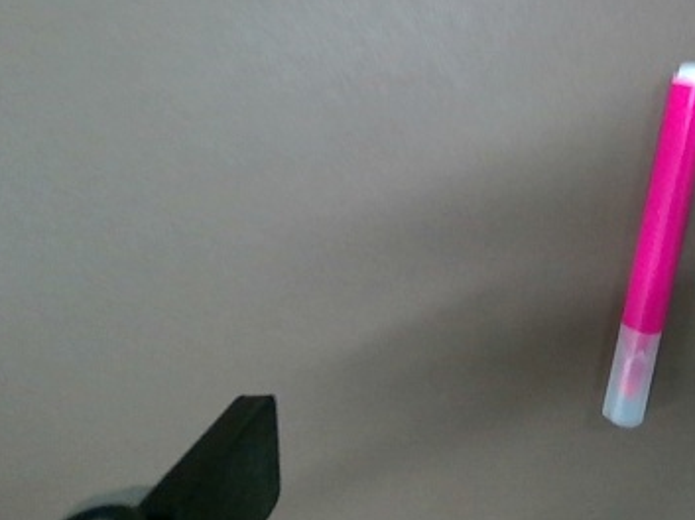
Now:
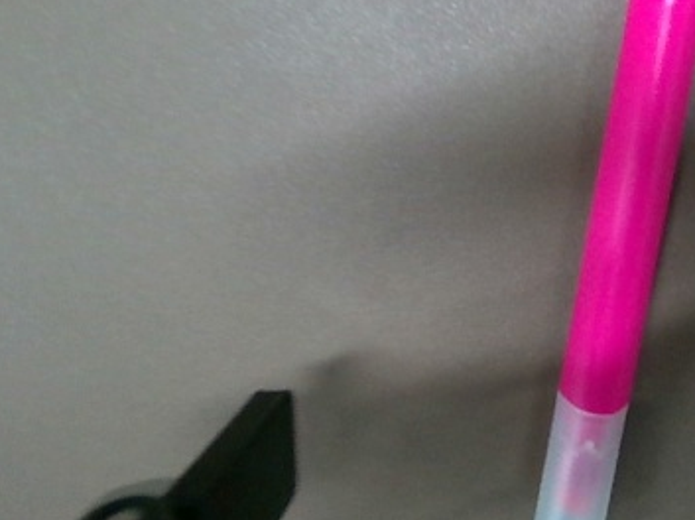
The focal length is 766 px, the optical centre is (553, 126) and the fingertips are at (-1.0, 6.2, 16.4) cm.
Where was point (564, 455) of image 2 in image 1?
[625, 359]
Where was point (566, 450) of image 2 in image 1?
[626, 355]
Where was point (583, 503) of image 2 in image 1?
[636, 389]
